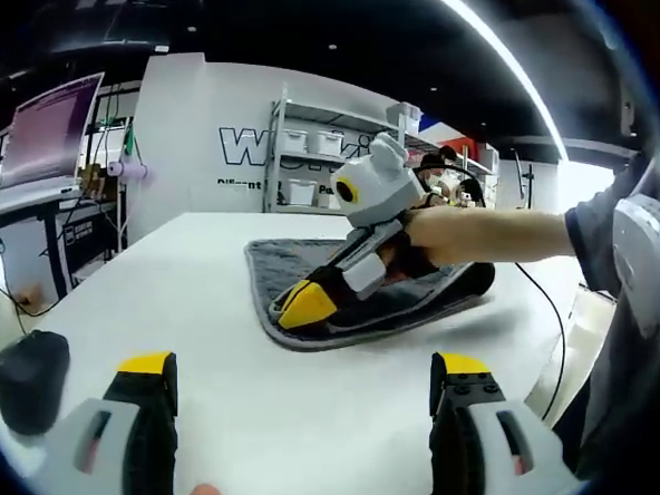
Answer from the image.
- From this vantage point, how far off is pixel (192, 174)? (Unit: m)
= 2.44
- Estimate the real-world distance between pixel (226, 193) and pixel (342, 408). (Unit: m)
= 3.03
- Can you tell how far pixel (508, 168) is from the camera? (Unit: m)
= 4.69
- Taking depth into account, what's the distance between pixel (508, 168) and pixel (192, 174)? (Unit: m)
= 6.99
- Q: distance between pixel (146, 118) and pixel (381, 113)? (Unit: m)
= 3.59
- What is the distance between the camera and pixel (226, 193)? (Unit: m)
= 2.74
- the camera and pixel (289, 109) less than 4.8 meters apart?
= Yes.
